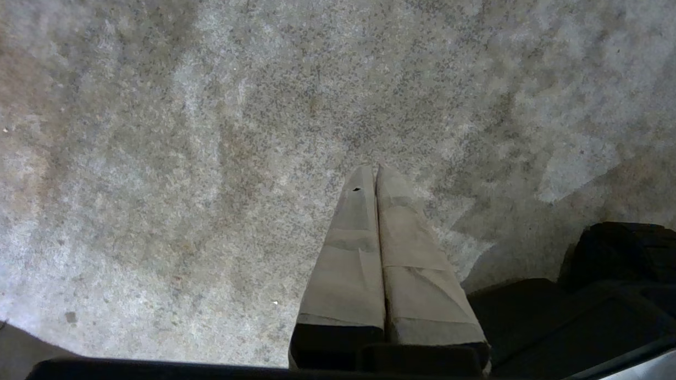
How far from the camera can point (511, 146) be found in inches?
17.68

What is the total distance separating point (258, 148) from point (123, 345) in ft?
1.376

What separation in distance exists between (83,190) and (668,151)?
77.1cm

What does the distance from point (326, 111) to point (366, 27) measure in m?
0.107

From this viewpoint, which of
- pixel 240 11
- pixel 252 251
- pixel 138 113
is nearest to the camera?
pixel 240 11

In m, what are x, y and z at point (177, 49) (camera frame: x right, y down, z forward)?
(-0.193, -0.168, 0.428)

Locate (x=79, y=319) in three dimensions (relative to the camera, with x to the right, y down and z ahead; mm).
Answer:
(-419, 210, 576)

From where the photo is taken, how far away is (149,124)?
1.509 feet

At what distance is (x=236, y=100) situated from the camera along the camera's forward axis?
1.459 ft

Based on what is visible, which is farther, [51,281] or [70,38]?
[51,281]

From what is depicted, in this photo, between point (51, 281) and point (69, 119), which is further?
point (51, 281)

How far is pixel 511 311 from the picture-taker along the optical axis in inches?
16.75

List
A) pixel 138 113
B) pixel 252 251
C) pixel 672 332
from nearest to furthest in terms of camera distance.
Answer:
pixel 672 332
pixel 138 113
pixel 252 251

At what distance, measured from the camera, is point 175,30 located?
0.422m

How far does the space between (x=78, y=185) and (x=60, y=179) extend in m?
0.025

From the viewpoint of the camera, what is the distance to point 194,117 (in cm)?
45.4

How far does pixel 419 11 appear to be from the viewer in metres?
0.403

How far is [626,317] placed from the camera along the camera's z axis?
0.904 ft

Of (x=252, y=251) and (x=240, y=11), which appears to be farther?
(x=252, y=251)

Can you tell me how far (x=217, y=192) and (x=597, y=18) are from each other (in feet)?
1.651

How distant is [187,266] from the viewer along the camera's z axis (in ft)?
1.733

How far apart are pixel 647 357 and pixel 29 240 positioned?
73.5 centimetres

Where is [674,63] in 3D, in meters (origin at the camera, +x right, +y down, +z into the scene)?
(0.388, -0.146, 0.409)
